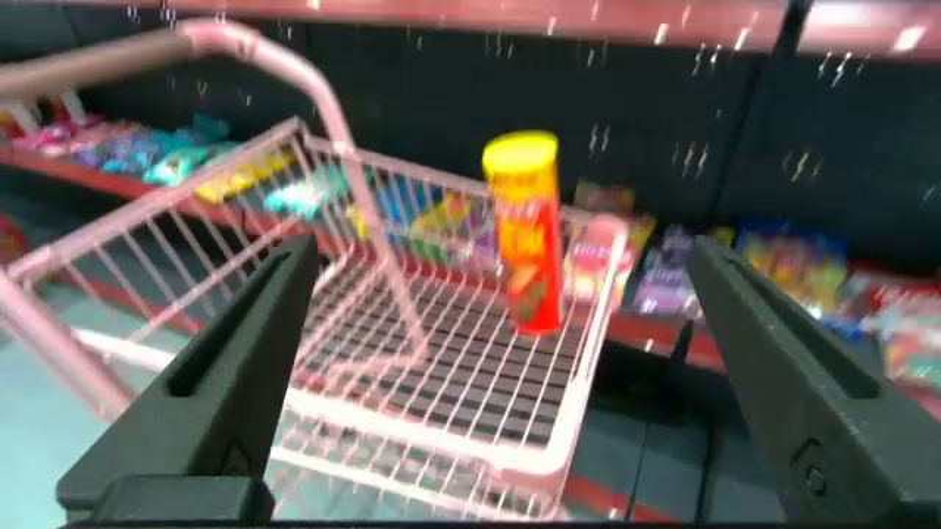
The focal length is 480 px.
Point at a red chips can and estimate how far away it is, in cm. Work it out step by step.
Pixel: (531, 234)
Edges: (498, 234), (561, 231)
Size in the image = sqrt((561 - 498)**2 + (234 - 231)**2) = 63 px
Real size ~ 6.1 cm
Depth = focal length * real size / size in the image = 480 * 6.1 / 63 = 46.5 cm
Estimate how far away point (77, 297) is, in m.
1.59
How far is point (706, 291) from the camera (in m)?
0.12
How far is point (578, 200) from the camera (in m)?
0.94
